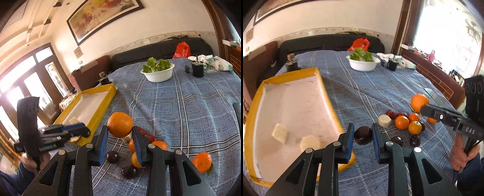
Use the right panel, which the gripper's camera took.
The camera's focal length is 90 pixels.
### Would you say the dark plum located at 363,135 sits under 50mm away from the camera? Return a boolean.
false

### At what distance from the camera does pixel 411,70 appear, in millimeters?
Pixel 411,70 sits about 542mm away.

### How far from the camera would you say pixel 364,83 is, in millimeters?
That's 322mm.

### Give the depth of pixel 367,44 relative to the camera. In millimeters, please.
Looks like 919mm.

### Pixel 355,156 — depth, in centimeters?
About 14.8cm from the camera.

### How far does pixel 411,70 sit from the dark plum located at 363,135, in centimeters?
Somewhere around 59.7cm.

